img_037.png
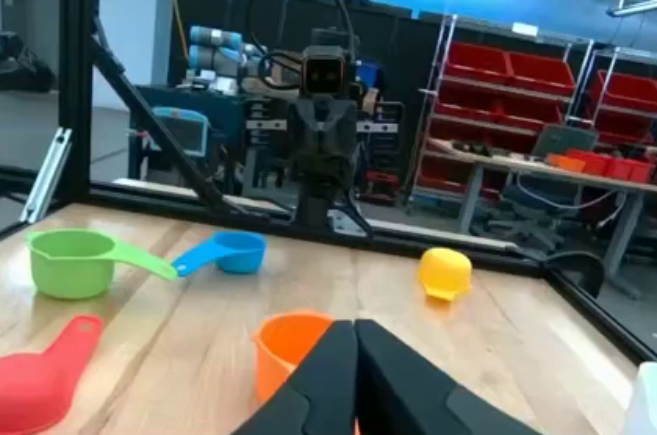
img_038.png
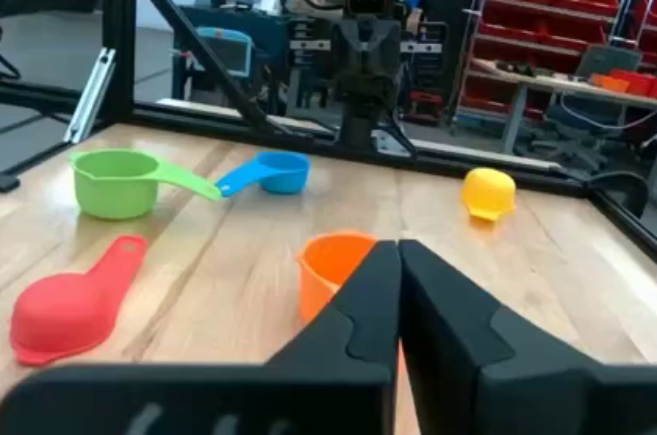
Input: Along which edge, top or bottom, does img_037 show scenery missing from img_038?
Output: Top
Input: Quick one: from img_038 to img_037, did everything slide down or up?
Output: Down
